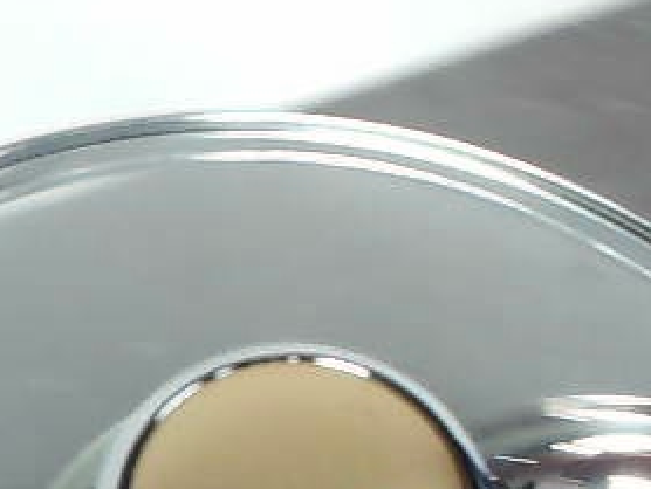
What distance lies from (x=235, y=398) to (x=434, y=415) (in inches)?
0.87

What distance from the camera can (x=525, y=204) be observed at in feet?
0.657

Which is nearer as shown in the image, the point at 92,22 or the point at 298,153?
the point at 298,153

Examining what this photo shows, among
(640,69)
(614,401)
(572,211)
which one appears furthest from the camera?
(640,69)

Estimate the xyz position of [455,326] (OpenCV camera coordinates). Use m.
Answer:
(0.023, 0.014, 0.187)

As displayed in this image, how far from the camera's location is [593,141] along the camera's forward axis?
770 mm

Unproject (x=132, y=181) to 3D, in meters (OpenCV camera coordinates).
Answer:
(-0.036, -0.012, 0.197)

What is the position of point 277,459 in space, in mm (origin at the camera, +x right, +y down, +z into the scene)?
(-5, 23, 110)

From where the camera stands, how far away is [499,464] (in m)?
0.171

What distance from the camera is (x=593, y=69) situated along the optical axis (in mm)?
837

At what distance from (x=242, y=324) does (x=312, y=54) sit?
2.125 feet

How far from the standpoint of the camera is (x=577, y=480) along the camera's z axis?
0.169 m

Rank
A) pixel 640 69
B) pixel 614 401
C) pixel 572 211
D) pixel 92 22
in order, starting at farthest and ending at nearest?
pixel 640 69, pixel 92 22, pixel 572 211, pixel 614 401

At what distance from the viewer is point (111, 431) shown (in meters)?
0.171

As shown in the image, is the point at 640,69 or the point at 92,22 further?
the point at 640,69

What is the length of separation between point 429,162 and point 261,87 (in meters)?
0.624

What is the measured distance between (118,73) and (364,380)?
26.42 inches

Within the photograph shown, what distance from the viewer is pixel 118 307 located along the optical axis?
0.187 metres

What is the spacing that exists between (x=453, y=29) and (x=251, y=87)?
0.169 metres

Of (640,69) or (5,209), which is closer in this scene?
(5,209)

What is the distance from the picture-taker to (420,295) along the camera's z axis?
190 mm

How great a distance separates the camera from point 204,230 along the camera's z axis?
0.195 metres

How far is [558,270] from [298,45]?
2.081 ft
